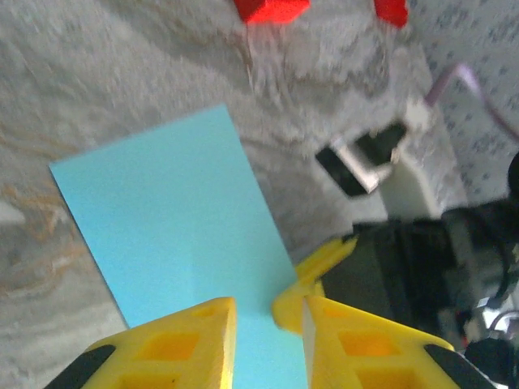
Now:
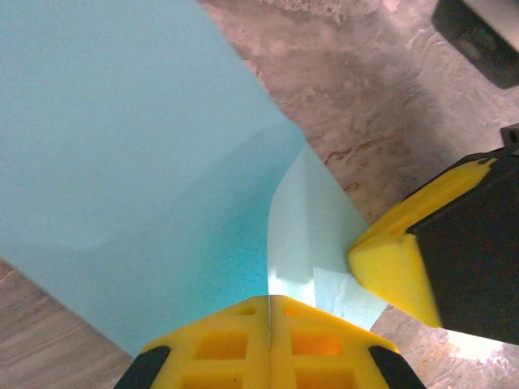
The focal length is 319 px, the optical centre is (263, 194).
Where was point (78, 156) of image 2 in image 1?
[193, 207]
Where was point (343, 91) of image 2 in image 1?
[304, 193]
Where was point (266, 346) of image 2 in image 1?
on the gripper
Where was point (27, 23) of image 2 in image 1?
[184, 147]
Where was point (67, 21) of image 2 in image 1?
[198, 148]
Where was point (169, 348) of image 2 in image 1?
on the gripper
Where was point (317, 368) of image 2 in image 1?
on the gripper
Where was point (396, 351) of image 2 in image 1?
on the gripper
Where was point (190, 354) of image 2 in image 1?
on the gripper
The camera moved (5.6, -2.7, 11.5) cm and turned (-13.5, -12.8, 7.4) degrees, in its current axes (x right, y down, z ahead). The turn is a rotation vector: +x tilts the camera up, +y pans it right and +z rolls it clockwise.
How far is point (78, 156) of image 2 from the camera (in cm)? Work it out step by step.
In image 1: (193, 207)
Lens distortion: small
Without the rotation = (193, 207) rotated by (13.5, 12.8, -7.4) degrees = (262, 136)
Disparity in x = 262 - 78 = 184 px
Pixels from centre = 262 - 263 = -1 px
Depth = (focal length · move right - pixels from centre · move ahead) / disparity = (319 · 5.6 - (-1) · 11.5) / 184 = (1786.4 - (-11.5)) / 184 = 1797.9 / 184 = 9.8 cm
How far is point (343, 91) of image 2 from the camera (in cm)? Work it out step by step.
In image 1: (304, 193)
Lens distortion: small
Without the rotation = (304, 193) rotated by (13.5, 12.8, -7.4) degrees = (377, 103)
Disparity in x = 377 - 343 = 34 px
Pixels from centre = 377 - 263 = 114 px
Depth = (focal length · move right - pixels from centre · move ahead) / disparity = (319 · 5.6 - 114 · 11.5) / 34 = (1786.4 - 1311) / 34 = 475.4 / 34 = 14.0 cm
